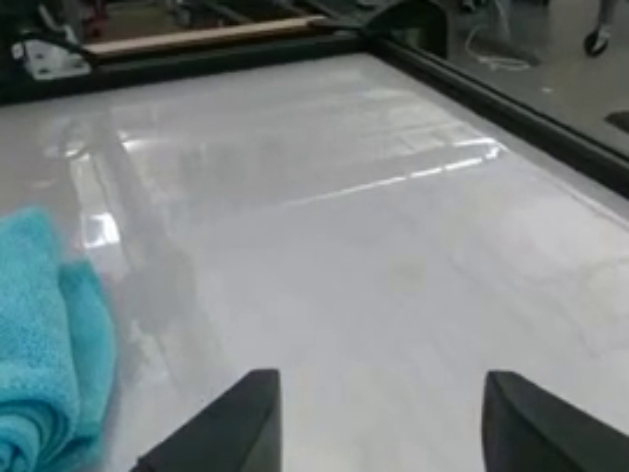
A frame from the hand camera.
For this image, determine the depth of the surface at (258, 391). (Unit: centimetres) 9.6 cm
what is distance of the surface at (585, 99) to the camera
(Unit: centimetres) 287.1 cm
Estimate depth: the surface at (29, 125). (Unit: centimetres) 62.3 cm
Checking: how far is the surface at (68, 447) from my camera right now in centimetres? 29.0 cm
Would you say the surface at (64, 59) is behind the surface at (562, 153), depth-wise, from the camera's view? Yes
Give the depth of the surface at (323, 470) relative to the camera. (Unit: centimetres) 28.6 cm
